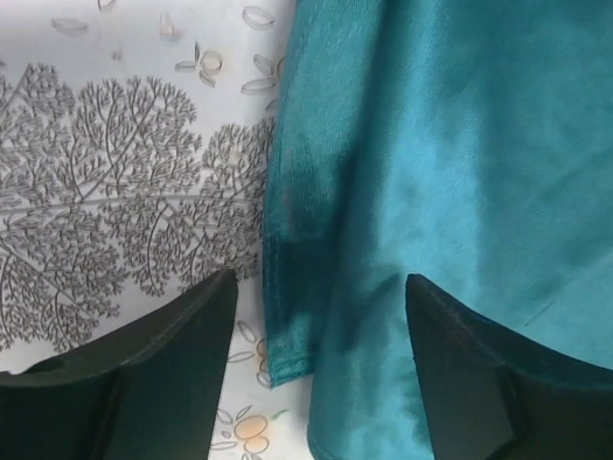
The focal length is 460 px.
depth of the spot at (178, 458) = 4 inches
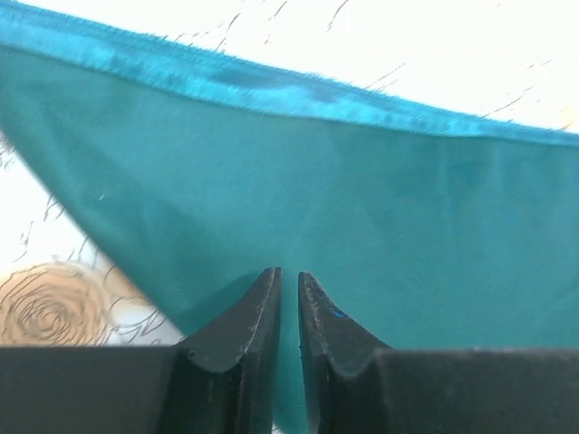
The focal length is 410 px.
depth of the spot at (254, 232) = 7 inches
